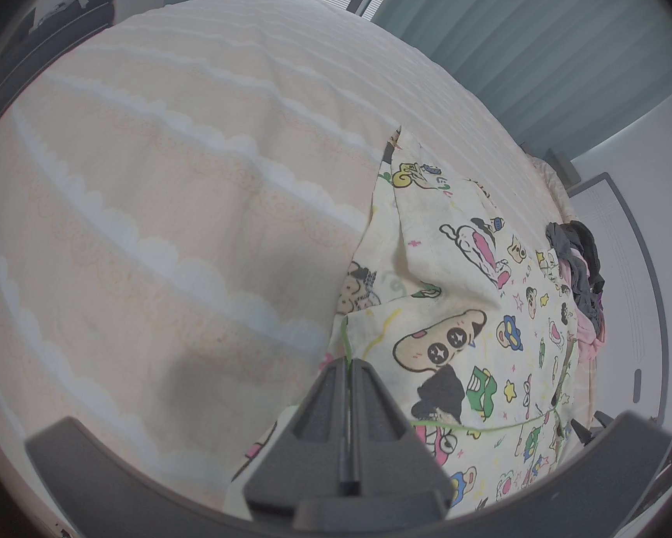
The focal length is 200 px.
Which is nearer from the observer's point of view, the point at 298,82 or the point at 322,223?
the point at 322,223

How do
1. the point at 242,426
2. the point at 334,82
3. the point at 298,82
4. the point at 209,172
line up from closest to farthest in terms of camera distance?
the point at 242,426
the point at 209,172
the point at 298,82
the point at 334,82

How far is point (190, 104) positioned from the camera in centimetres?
10.2

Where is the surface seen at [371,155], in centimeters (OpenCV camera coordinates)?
(2.9, -9.6, 15.5)

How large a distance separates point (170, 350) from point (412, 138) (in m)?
0.26

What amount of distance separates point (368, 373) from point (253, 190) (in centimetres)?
10.8

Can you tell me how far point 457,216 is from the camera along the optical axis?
12.6 centimetres

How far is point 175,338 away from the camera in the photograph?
0.07 meters

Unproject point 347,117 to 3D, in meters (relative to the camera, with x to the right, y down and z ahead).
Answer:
(0.010, -0.141, 0.160)

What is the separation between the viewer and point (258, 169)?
10.9 centimetres

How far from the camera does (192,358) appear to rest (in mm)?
72

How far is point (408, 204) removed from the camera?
0.454 ft

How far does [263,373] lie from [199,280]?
0.05 m

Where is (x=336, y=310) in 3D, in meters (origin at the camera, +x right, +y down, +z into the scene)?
(0.000, 0.022, 0.104)

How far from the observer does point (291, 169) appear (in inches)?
4.70

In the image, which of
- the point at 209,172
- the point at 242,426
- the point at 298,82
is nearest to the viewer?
the point at 242,426

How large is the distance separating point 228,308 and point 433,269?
11.1 cm

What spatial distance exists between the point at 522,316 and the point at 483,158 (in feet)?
1.00

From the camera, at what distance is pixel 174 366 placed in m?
0.07

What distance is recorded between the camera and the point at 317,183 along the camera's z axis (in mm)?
124

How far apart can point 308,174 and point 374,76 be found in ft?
0.86

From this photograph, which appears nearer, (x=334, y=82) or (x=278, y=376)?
(x=278, y=376)

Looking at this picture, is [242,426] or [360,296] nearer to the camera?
[242,426]
